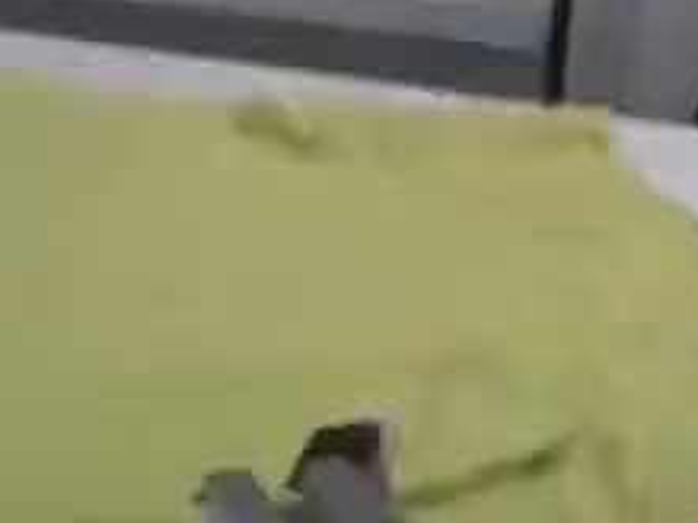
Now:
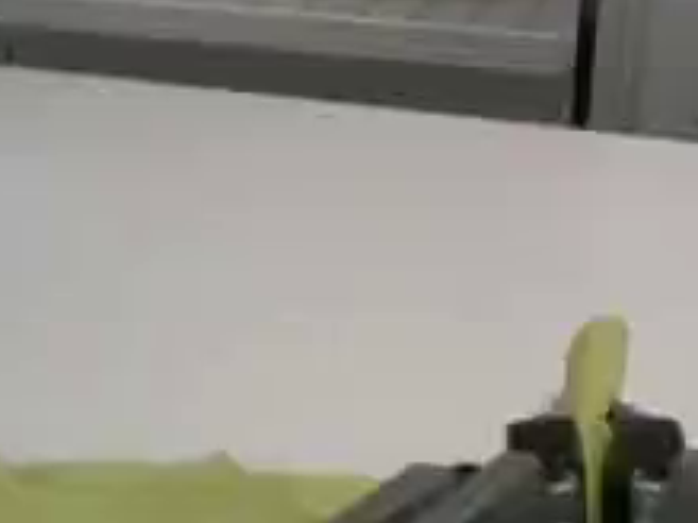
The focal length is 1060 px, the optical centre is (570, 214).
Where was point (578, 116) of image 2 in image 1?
[553, 90]
